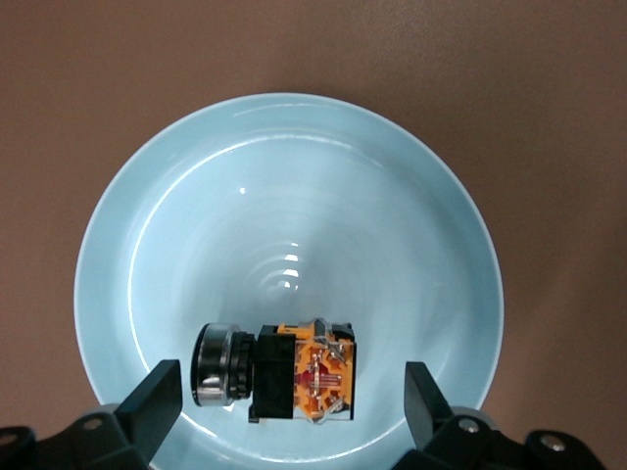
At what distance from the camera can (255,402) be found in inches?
5.95

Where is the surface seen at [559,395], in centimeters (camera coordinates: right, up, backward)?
(11.5, -7.4, -17.7)

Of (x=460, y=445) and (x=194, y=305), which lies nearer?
(x=460, y=445)

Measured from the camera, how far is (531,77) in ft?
0.554

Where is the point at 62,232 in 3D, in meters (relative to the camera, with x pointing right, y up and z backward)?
(-0.126, 0.003, -0.187)

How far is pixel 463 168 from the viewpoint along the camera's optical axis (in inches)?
6.83

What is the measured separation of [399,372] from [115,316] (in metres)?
0.135

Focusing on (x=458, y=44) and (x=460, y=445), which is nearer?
(x=460, y=445)

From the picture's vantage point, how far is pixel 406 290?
0.173 meters

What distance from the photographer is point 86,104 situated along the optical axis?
0.597 ft

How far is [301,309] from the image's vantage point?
178mm

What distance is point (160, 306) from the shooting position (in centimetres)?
18.0

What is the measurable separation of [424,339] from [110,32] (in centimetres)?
20.6

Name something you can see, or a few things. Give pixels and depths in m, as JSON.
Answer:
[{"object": "tiny black blocky orange switch", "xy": [276, 372], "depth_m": 0.151}]

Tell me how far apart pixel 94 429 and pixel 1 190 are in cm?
15.0

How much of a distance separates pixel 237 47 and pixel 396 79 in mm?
75

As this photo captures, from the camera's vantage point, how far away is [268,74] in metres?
0.176
